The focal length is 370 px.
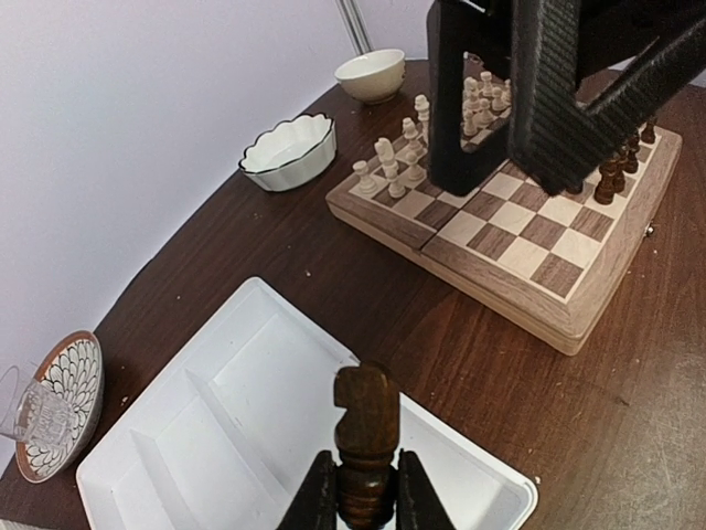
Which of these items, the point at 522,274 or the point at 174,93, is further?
the point at 174,93

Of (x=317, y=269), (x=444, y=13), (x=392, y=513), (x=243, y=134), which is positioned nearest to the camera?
(x=392, y=513)

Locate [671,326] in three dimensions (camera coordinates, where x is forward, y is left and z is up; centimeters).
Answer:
(20.5, -22.4, -3.6)

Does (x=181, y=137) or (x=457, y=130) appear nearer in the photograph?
(x=457, y=130)

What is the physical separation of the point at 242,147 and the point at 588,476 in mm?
649

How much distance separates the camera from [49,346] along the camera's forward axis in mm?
409

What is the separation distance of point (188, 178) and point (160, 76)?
0.171m

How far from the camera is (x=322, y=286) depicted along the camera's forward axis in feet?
1.124

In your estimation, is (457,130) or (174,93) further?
(174,93)

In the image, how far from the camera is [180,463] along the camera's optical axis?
26.4 cm

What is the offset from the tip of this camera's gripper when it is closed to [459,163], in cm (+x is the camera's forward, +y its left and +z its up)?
(2.5, -3.1, 9.1)

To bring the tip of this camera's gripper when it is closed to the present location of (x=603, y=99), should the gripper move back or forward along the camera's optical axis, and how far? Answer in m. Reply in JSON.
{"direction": "back", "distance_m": 0.039}

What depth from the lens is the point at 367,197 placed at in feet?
1.190

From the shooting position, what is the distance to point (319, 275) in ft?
1.160

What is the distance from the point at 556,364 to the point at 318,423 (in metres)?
0.174

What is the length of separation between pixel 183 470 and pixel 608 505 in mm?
315

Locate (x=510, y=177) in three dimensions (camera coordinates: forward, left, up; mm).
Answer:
(314, -134, 91)

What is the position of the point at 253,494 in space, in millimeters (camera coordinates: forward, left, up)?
(232, 81, -159)

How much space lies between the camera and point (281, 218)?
0.435 metres

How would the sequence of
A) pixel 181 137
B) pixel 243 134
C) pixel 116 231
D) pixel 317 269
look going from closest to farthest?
pixel 317 269 < pixel 116 231 < pixel 181 137 < pixel 243 134

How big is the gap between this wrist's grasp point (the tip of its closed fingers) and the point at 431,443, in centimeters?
14.4

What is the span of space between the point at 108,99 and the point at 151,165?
123 mm

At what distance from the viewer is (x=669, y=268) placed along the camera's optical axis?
0.754 ft

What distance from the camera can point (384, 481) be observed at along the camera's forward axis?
80 millimetres

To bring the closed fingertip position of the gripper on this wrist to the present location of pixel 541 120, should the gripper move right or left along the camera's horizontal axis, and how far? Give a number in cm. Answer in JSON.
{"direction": "right", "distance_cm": 3.0}

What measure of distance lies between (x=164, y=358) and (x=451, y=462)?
1.010 ft

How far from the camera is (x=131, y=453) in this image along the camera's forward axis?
10.73 inches
